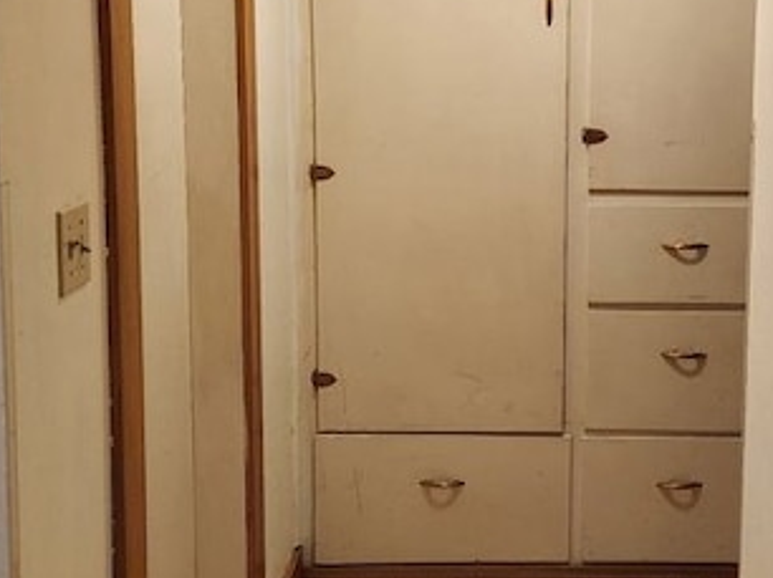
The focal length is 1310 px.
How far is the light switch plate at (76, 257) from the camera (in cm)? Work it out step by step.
Edge pixels: (72, 208), (75, 295)
Actual size ≈ 11.3 cm
Size in the image = √((75 − 72)² + (295 − 208)²) = 87 px
Depth = focal length × actual size ÷ size in the image = 1310 × 11.3 ÷ 87 = 170.1 cm
